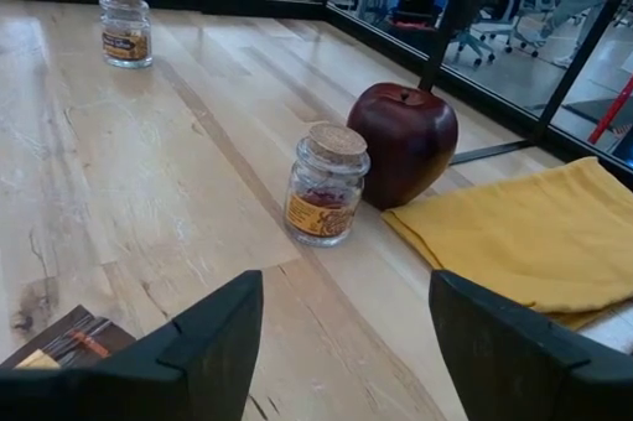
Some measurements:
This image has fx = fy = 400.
> Ignore everything else; how wide is the cork-topped jar? Roughly is fine.
About 0.04 m.
> Looking at this photo, what's the depth of the dark red apple? Roughly is fine.
About 0.22 m.
> Depth comparison between the yellow cloth and the cork-topped jar: which is farther?
The yellow cloth.
